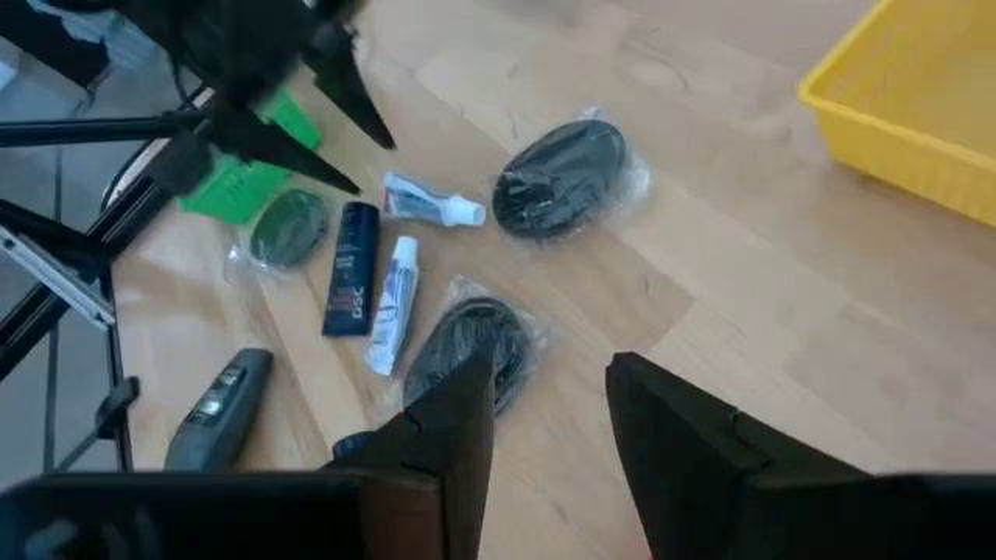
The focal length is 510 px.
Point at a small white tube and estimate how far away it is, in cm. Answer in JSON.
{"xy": [392, 316], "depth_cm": 33.9}
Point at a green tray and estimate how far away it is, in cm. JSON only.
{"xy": [234, 193], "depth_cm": 48.4}
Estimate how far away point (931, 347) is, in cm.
21.1
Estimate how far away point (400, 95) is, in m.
0.475
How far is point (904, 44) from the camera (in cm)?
23.9
